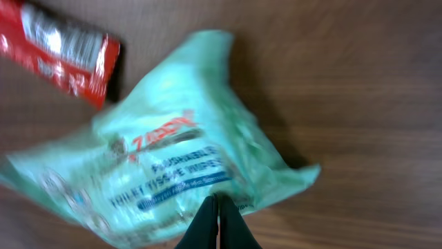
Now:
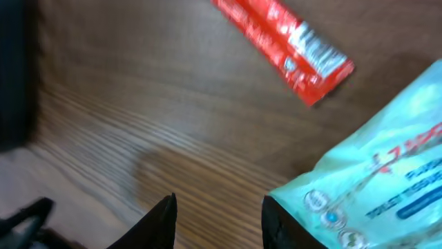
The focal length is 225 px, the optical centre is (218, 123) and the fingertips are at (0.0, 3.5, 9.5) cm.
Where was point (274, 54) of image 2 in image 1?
[25, 59]
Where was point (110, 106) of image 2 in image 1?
out of view
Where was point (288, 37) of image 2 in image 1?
[23, 32]
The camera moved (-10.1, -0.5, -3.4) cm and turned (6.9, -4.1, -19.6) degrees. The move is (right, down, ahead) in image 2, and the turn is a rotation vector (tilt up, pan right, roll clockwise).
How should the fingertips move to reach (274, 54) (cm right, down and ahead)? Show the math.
In image 1: (25, 59)
Lens distortion: small
With the camera's turn undone = (25, 59) rotated by (-6.9, 4.1, 19.6) degrees = (83, 37)
Shift in x = 83 - 274 = -191 px
Pixels from centre = 83 - 218 = -135 px
Depth = (focal length · move right - pixels from centre · move ahead) / shift = (225 · (-10.1) - (-135) · (-3.4)) / (-191) = (-2272.5 - 459) / (-191) = -2731.5 / (-191) = 14.3 cm
Right of the camera = (x - centre x) · depth / focal length = (274 - 218) · 14.3 / 225 = 3.6 cm
Down from the camera = (y - centre y) · depth / focal length = (54 - 123) · 14.3 / 225 = -4.4 cm
Offset = (right, down, depth) - fingertips = (3.6, -4.4, 14.3) - (0.0, 3.5, 9.5) = (3.6, -7.9, 4.8) cm
Between the fingers? no
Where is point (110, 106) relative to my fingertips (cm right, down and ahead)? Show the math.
In image 1: out of view, so can't triangulate
Depth ≈ 22.4 cm
Right of the camera = (x - centre x) · depth / focal length = (110 - 218) · 22.4 / 225 = -10.8 cm
Down from the camera = (y - centre y) · depth / focal length = (106 - 123) · 22.4 / 225 = -1.7 cm
Offset = (right, down, depth) - fingertips = (-10.8, -1.7, 22.4) - (0.0, 3.5, 9.5) = (-10.8, -5.2, 12.9) cm
Between the fingers? no
